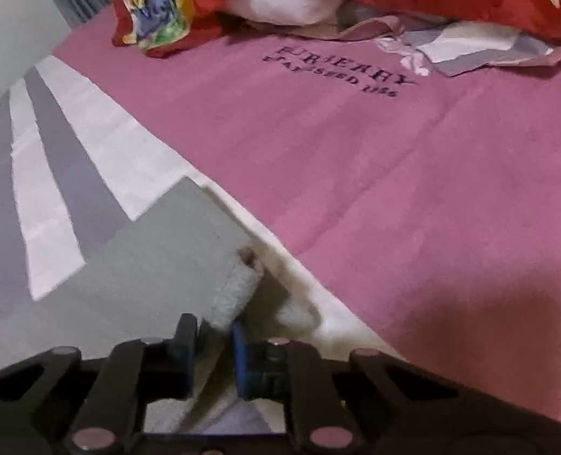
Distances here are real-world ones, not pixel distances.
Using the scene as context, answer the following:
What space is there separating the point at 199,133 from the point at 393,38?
0.206 m

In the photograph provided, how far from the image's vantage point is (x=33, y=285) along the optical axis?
0.966 ft

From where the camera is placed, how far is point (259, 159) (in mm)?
288

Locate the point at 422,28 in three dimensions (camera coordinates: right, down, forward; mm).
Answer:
(139, -184, 328)

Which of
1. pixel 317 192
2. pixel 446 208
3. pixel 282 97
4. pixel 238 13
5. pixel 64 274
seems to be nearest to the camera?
pixel 446 208

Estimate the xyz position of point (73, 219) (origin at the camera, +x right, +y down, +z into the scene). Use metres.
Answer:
(-0.188, -0.008, 0.333)

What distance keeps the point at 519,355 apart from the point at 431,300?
5.1 centimetres

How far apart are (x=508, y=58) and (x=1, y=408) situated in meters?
0.345

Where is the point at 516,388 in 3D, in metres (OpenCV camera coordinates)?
(0.104, 0.066, 0.140)

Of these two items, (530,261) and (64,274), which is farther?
(64,274)

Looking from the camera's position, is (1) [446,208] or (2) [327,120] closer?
(1) [446,208]

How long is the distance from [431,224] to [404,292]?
0.043 m

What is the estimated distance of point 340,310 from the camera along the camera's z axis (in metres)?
0.194

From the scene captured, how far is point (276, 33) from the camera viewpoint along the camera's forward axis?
0.425 metres

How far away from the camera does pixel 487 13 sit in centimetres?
26.3

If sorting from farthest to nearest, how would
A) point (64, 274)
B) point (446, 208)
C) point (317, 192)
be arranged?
point (64, 274)
point (317, 192)
point (446, 208)

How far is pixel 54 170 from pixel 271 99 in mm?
275

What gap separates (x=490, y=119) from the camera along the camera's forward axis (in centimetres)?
23.9

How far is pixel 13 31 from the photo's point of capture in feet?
4.596

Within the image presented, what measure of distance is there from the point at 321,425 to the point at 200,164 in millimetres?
270

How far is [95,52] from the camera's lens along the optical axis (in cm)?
70.5

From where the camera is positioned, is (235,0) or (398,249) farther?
(235,0)

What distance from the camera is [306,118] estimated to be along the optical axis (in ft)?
0.988
